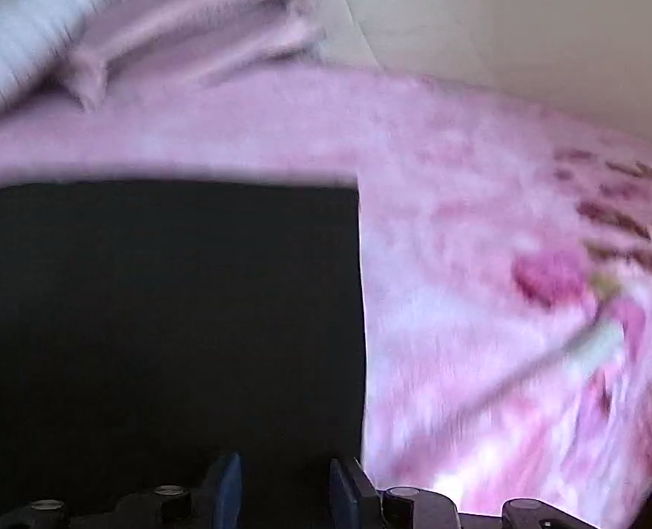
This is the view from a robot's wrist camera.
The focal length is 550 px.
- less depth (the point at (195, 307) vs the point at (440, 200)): The point at (195, 307)
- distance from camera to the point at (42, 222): 26.6 cm
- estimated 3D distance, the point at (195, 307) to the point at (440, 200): 24.7 cm
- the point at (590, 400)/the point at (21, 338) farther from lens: The point at (590, 400)
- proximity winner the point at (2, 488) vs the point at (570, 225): The point at (2, 488)
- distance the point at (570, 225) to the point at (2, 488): 36.3 cm
